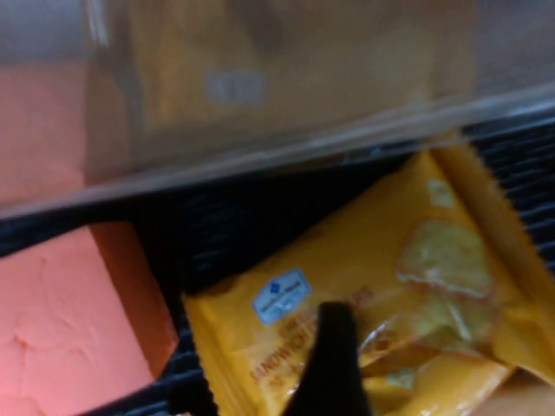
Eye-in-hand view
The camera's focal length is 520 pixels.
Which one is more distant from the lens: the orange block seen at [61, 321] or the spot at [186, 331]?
The spot at [186, 331]
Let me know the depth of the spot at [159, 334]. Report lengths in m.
Approx. 0.129 m
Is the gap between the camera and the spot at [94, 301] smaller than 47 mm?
No
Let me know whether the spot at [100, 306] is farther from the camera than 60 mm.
Yes
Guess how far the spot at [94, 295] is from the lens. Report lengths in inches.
Approx. 4.4 in
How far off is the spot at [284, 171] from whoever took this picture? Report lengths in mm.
Approx. 148 mm
